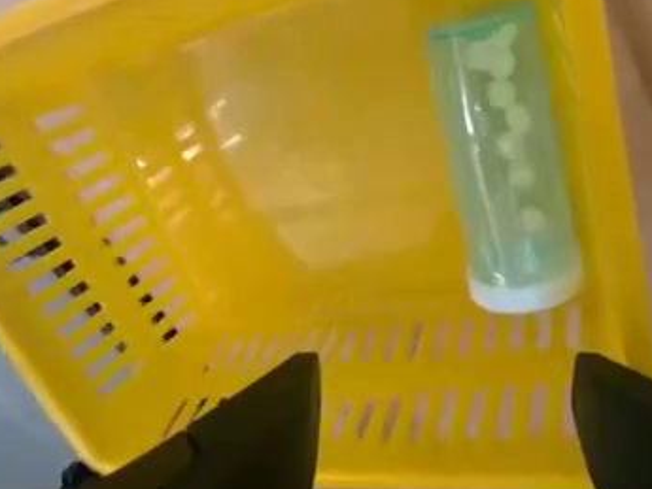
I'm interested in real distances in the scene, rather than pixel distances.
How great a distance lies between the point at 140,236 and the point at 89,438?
0.190 ft

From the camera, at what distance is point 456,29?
0.396 feet

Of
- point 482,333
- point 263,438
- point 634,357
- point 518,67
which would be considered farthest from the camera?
point 482,333

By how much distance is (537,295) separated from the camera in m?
0.131

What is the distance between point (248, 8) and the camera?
5.75 inches

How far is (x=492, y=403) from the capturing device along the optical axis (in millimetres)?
143

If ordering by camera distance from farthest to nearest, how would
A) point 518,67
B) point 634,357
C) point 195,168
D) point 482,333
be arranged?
point 195,168 > point 482,333 > point 518,67 > point 634,357

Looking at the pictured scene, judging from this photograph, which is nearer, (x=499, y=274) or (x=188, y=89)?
(x=499, y=274)

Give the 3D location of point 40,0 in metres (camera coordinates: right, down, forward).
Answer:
(-0.046, -0.040, 0.108)

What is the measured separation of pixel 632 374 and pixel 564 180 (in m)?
0.053

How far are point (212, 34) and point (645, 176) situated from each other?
10.8 cm

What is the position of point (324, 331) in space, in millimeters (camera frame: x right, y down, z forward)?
(0, 26, 182)

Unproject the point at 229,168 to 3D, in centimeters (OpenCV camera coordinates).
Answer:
(-2.6, -2.1, 17.7)

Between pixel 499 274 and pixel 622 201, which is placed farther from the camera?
pixel 499 274

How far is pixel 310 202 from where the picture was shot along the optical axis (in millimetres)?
171

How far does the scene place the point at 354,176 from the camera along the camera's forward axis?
162 mm

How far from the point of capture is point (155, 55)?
0.167 meters

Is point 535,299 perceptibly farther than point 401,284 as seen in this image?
No

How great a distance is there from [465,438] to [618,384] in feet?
0.198

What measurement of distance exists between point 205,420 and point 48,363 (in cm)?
10.2

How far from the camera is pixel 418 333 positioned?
0.168 m

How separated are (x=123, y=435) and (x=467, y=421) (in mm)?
96

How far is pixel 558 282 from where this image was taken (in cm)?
13.0
